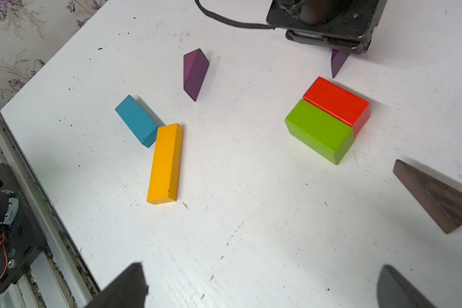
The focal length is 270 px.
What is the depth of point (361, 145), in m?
0.264
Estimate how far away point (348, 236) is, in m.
0.233
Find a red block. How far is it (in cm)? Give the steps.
Location: (327, 96)
Opposite edges: (330, 114), (347, 90)
Size in the image = √((347 − 330)² + (114 − 90)²) = 29 px
Real size ≈ 2.8 cm
Depth = focal length × real size ÷ size in the image = 270 × 2.8 ÷ 29 = 26.1 cm
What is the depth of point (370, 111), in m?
0.278
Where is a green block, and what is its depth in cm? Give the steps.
Location: (319, 129)
Opposite edges: (292, 110), (348, 149)
Size in the image = √((348 − 292)² + (149 − 110)²) = 68 px
Real size ≈ 6.4 cm
Depth = focal length × real size ÷ size in the image = 270 × 6.4 ÷ 68 = 25.4 cm
